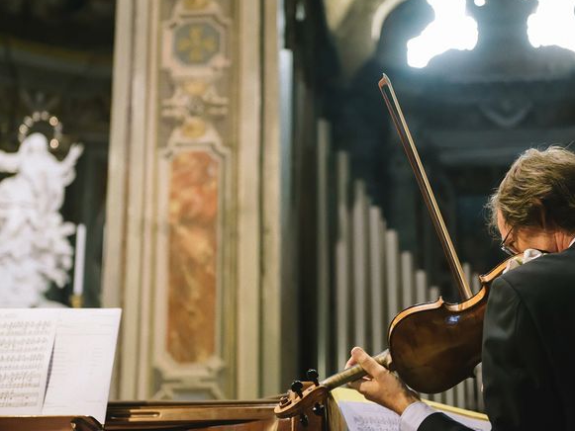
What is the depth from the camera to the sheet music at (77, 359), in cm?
254.9
